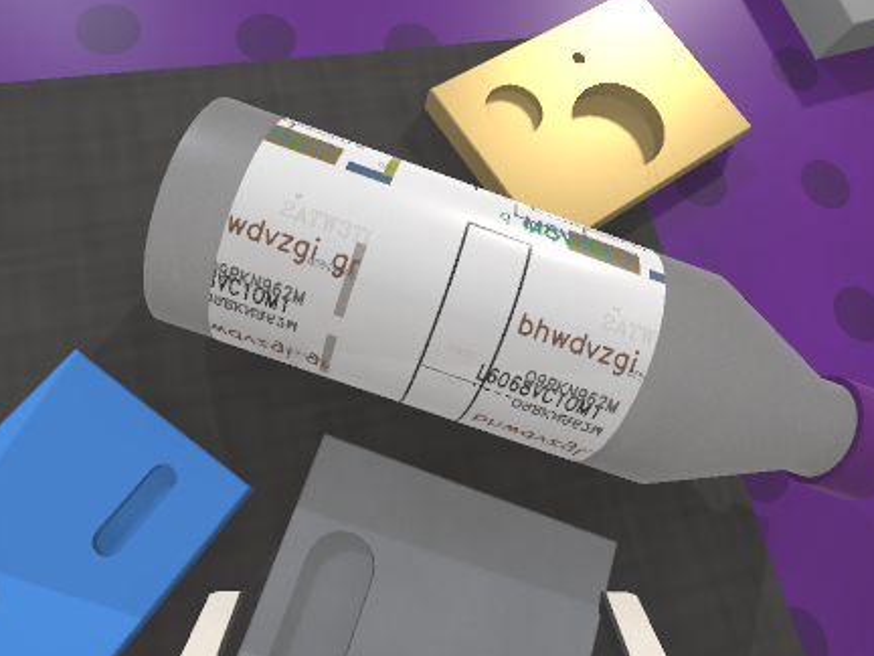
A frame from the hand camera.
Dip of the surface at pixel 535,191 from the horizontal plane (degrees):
0
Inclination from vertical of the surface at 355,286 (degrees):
60
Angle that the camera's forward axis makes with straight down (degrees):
20
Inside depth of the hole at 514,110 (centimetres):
0.3
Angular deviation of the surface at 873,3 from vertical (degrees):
90
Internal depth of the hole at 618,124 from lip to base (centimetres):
0.7
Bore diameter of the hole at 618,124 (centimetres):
3.3
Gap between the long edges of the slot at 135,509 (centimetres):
0.7
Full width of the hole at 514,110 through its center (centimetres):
2.0
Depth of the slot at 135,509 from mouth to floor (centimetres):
0.4
